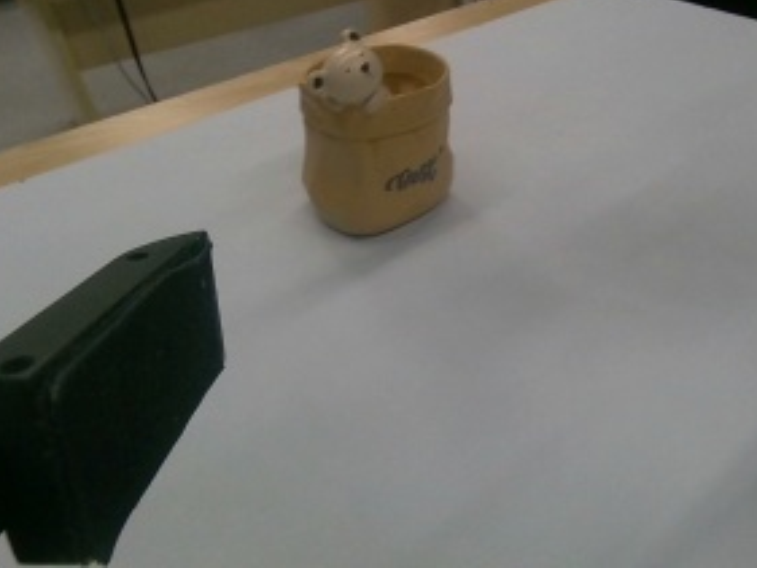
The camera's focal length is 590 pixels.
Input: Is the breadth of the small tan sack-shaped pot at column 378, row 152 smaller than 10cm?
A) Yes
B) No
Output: A) Yes
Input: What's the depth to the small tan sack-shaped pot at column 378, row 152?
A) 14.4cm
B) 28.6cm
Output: B) 28.6cm
